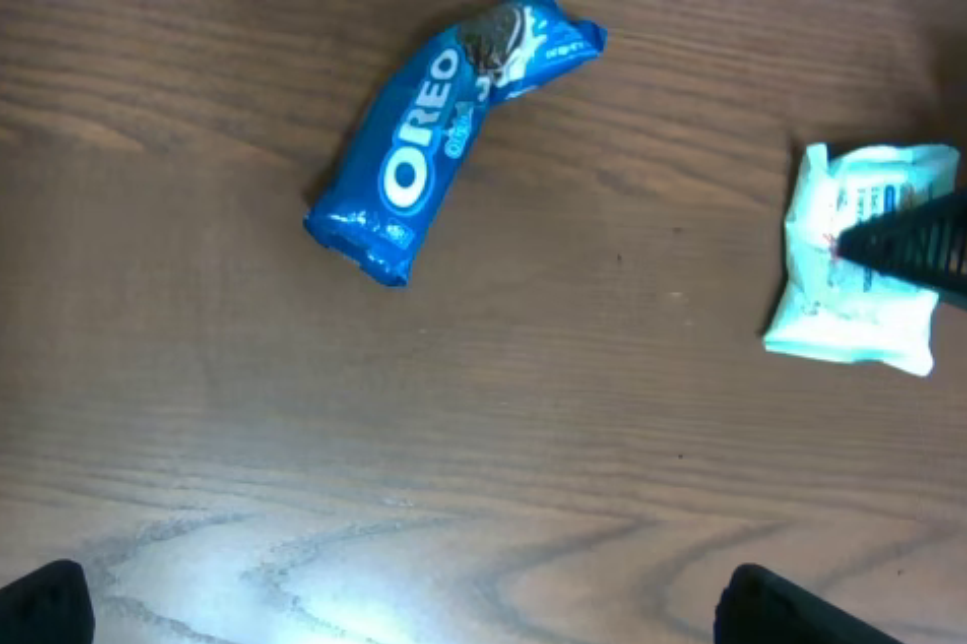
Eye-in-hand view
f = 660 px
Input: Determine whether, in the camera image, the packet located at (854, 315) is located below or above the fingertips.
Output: above
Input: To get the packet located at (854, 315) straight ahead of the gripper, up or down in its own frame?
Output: down
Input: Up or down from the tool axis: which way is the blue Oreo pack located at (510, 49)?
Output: up
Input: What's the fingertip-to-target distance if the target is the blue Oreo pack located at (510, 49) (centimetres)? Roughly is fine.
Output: 30 cm
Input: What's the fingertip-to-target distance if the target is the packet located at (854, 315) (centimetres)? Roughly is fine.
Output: 39 cm
